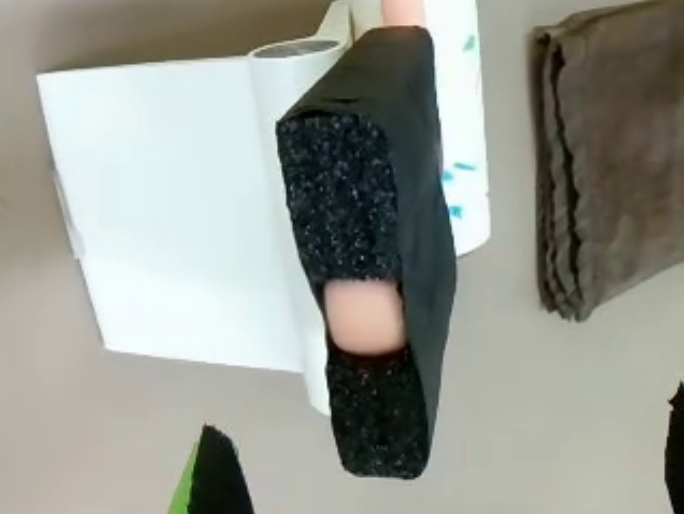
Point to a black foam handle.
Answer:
(371, 259)

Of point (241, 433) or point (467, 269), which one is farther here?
point (467, 269)

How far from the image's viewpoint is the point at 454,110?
258mm

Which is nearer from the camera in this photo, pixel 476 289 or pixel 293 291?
pixel 293 291

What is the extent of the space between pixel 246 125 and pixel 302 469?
191mm

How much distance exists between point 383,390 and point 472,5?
0.498 feet

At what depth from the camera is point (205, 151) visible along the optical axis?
0.737 feet

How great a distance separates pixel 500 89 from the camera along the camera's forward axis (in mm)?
342

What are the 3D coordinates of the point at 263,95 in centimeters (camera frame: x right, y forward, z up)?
(-2.0, 19.4, 4.1)

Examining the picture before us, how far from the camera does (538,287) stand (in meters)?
0.399

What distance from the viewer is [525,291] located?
394 mm

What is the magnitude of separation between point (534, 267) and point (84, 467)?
23.9 centimetres

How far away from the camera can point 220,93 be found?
0.215 m

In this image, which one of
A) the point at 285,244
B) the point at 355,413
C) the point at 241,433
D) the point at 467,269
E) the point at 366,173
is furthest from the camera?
the point at 467,269

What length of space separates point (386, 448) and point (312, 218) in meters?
0.053

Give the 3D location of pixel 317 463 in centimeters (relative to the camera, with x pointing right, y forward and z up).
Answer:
(-1.3, 35.4, -9.6)

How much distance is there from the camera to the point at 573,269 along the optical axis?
1.285 ft

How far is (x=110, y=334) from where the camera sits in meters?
0.274
